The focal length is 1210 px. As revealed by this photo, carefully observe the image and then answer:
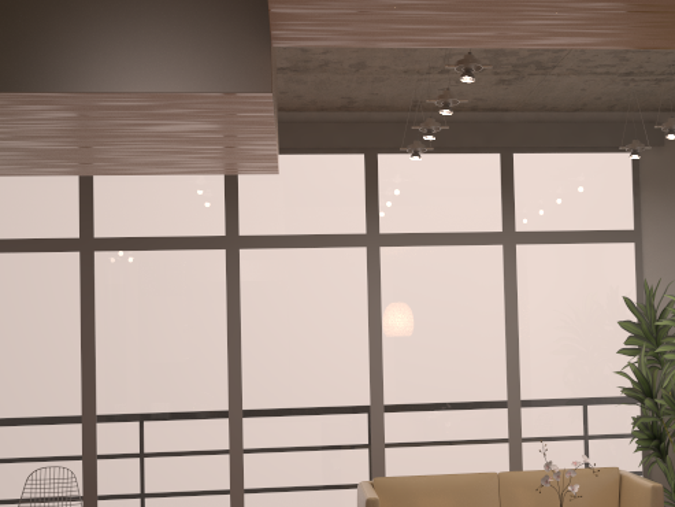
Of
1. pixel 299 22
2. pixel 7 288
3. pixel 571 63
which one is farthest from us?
pixel 7 288

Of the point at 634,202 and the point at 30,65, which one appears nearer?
the point at 30,65

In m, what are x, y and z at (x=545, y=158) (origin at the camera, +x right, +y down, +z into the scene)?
(1.57, -0.72, 9.03)

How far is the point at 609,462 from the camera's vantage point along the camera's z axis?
8.88 metres

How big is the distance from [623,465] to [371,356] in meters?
2.06

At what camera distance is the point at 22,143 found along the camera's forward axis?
5.59 metres

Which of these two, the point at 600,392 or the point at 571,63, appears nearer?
the point at 571,63

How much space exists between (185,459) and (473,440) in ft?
6.83

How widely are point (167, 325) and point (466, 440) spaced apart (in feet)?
7.62

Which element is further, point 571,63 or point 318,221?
point 318,221

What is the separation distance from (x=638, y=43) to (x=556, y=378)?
4765mm

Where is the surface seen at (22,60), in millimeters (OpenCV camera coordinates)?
(-1121, -689, 4511)

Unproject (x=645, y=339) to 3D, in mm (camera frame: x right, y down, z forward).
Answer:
(2240, 623, 8614)

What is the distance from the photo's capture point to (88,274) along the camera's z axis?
8842 mm

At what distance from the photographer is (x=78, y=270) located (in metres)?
8.85

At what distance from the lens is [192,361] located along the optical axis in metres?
8.83

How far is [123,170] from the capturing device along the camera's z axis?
21.2 ft

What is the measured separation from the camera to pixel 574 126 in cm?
902

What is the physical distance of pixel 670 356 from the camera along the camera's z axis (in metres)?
7.33

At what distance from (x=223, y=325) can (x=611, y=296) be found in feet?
9.47

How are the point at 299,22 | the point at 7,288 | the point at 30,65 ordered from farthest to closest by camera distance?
the point at 7,288, the point at 30,65, the point at 299,22

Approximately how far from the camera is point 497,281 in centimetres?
895

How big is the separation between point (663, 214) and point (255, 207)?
3077 millimetres
